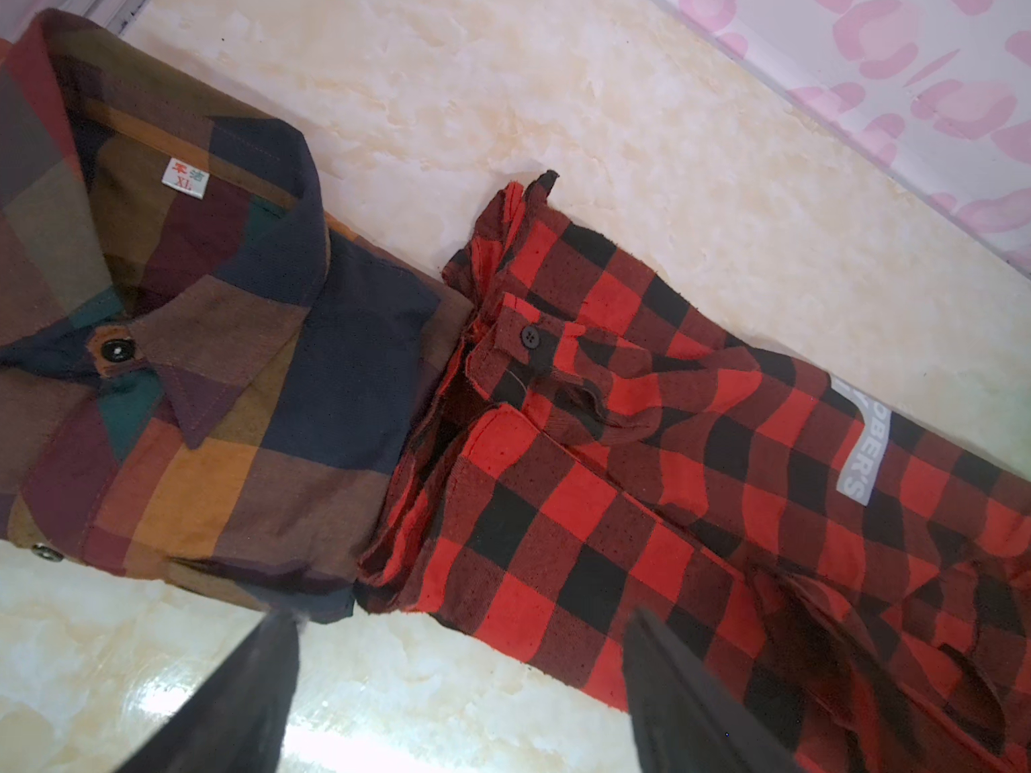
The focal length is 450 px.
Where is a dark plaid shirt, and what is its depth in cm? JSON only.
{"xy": [135, 372], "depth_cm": 21.3}
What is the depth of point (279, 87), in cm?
29.0
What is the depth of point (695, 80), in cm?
39.2
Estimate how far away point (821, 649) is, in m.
0.296
